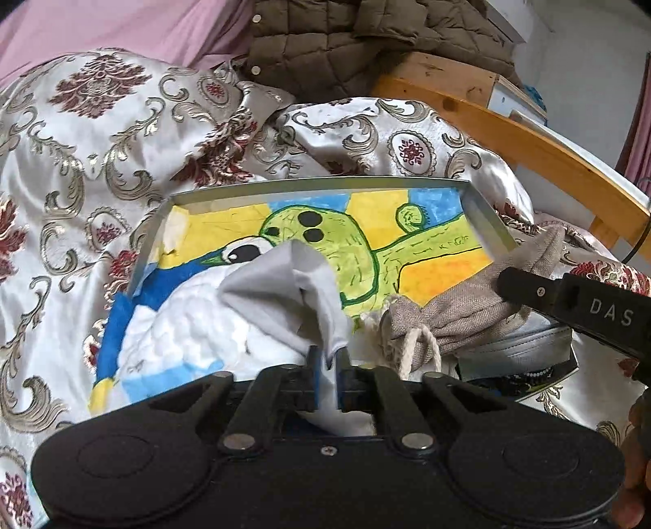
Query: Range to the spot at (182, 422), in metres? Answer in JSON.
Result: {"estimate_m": 0.062}
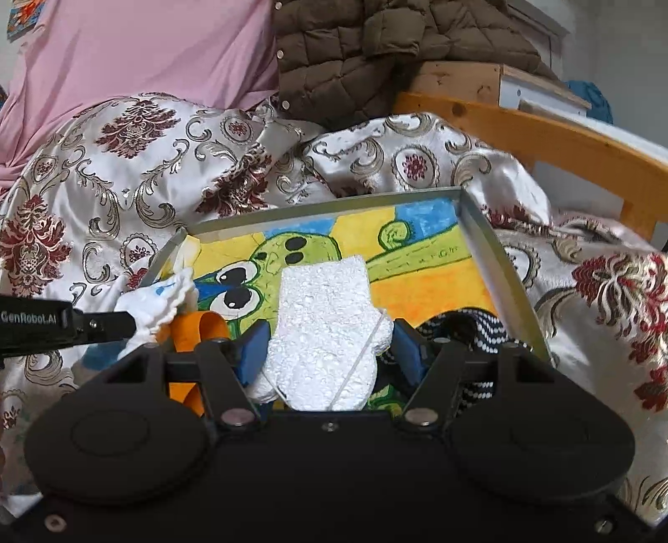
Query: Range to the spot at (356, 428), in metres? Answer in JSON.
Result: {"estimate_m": 0.054}
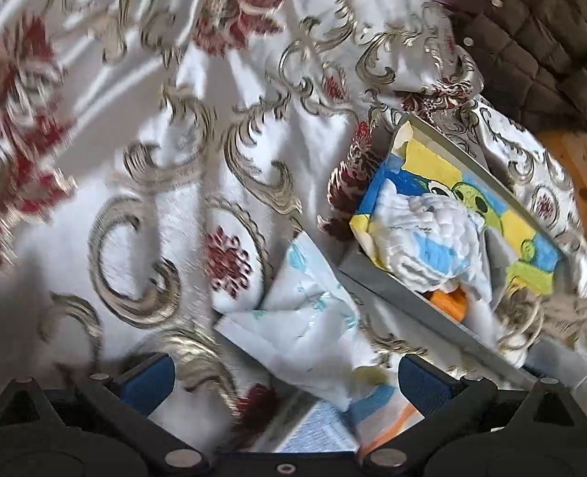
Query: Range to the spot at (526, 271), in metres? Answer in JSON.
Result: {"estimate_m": 0.420}
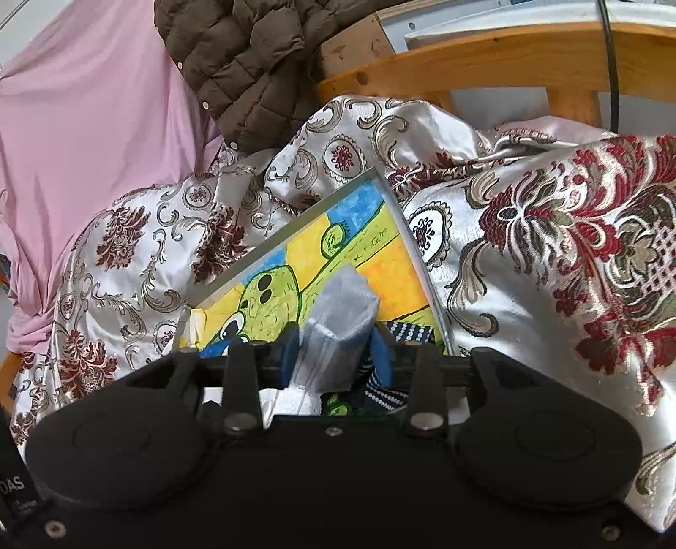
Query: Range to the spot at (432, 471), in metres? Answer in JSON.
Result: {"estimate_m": 0.041}
